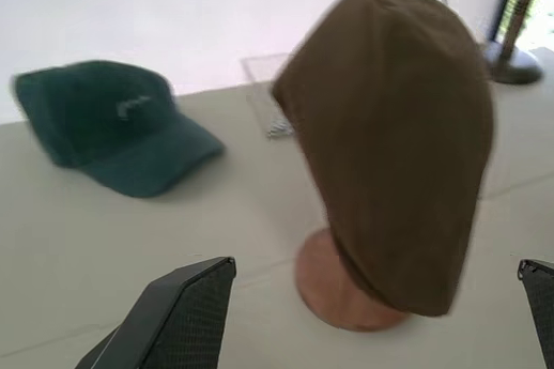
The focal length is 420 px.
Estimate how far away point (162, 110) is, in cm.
53.8
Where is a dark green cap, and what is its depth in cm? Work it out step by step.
Position in the image: (126, 120)
Opposite edges: (61, 165), (161, 77)
Span in the image = √((161 − 61)² + (165 − 77)²) = 133 px
True span ≈ 17.2 cm
Distance from the camera = focal length × true span / span in the image = 420 × 17.2 / 133 = 54.3 cm
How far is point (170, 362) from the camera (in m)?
0.068
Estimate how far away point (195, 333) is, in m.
0.078
